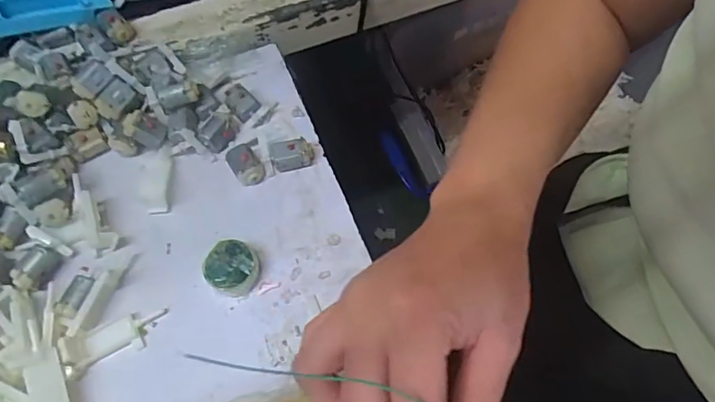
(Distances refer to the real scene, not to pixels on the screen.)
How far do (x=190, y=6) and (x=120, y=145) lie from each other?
13.5 cm

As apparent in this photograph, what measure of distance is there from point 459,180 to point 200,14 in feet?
0.880

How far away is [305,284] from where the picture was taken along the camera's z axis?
33.4cm

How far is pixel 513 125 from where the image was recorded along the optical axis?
0.290 m

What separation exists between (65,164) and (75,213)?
0.038m

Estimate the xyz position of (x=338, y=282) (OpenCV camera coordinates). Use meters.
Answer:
(-0.012, 0.053, 0.333)

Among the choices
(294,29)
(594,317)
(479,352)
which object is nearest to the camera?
(479,352)

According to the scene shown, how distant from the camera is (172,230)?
35.4 cm

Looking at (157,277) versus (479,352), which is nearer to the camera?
(479,352)

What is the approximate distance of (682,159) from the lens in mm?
226

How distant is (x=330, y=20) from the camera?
0.449 meters

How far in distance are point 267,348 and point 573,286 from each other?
222mm

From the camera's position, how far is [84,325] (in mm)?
317

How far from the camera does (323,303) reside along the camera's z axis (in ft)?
1.079

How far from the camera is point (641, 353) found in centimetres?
32.9

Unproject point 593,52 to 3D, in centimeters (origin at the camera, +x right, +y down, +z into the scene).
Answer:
(14.2, -9.0, 31.4)

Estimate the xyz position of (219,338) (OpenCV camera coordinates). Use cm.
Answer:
(-8.6, 8.5, 32.2)

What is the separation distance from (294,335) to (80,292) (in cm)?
13.2

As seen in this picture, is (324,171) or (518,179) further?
(324,171)

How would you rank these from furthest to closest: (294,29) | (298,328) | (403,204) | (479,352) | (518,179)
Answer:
(403,204), (294,29), (298,328), (518,179), (479,352)

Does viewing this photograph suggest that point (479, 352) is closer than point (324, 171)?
Yes

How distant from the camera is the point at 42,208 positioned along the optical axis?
13.51 inches

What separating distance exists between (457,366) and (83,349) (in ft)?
0.747
